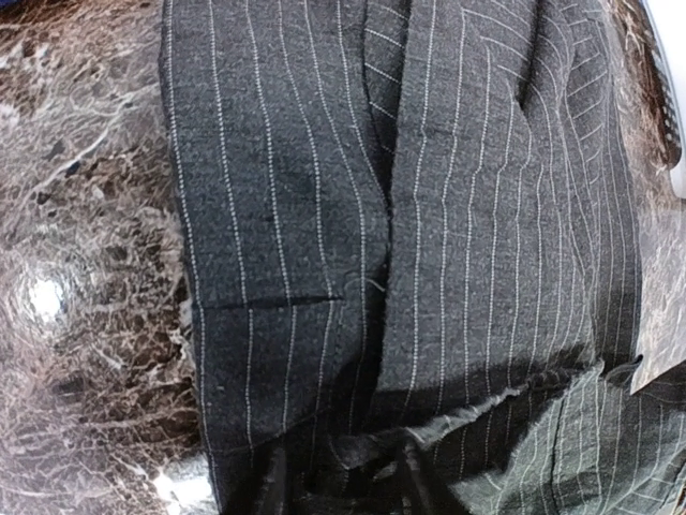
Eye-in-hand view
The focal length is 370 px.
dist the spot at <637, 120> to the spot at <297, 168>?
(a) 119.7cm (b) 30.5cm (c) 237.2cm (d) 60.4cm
(b)

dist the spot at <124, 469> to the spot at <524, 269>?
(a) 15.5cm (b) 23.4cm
(a)

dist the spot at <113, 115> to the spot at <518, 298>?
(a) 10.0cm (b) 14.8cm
(b)

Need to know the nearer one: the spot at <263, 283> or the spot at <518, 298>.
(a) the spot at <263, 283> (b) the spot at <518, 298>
(a)

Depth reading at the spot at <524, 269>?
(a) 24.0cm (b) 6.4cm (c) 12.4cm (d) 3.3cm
(c)

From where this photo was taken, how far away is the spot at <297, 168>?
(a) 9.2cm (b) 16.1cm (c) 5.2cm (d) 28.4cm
(a)

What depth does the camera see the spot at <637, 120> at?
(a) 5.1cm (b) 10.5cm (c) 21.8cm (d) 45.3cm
(c)

